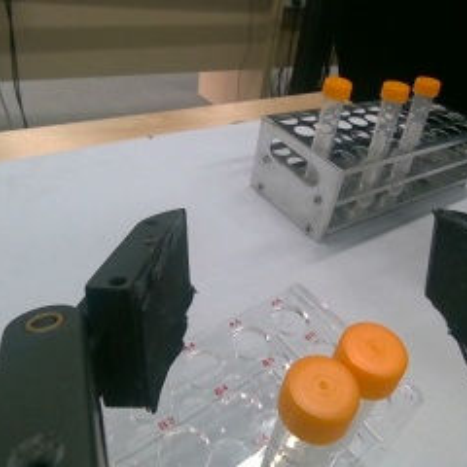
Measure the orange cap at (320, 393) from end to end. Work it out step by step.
Real size ≈ 2.2 cm
Edge pixels: (299, 436), (336, 362)
Apparent size = √((336 − 299)² + (436 − 362)²) = 83 px
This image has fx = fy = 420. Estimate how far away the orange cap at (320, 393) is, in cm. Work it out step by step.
Distance from the camera = focal length × real size ÷ apparent size = 420 × 2.2 ÷ 83 = 11.1 cm
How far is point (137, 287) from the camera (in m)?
0.073
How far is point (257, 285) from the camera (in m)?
0.313
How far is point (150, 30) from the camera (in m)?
1.524
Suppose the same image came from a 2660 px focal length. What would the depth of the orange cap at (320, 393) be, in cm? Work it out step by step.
Distance from the camera = focal length × real size ÷ apparent size = 2660 × 2.2 ÷ 83 = 70.5 cm
